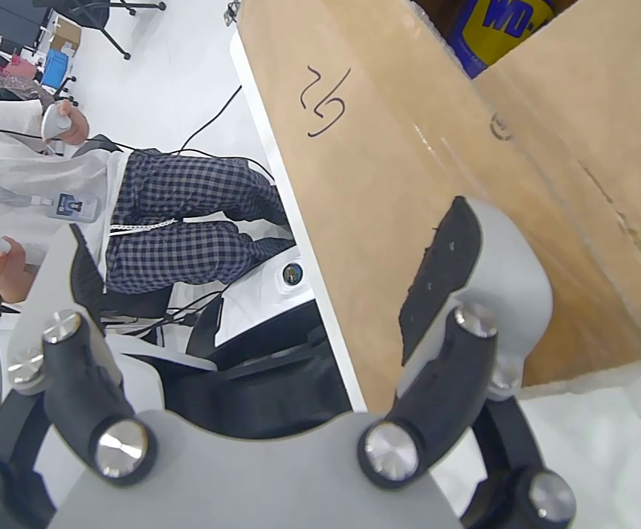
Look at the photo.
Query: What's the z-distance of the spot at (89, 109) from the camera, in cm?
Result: 270.6 centimetres
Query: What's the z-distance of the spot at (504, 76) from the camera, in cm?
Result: 13.6 centimetres
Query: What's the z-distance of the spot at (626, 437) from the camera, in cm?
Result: 24.4 centimetres
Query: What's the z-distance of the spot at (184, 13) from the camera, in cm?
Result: 182.1 centimetres
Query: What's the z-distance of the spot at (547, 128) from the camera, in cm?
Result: 12.9 centimetres
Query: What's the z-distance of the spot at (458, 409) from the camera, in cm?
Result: 7.1 centimetres
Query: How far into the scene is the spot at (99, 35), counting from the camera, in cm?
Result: 280.7 centimetres
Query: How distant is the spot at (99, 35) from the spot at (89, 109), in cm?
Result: 84.4 centimetres
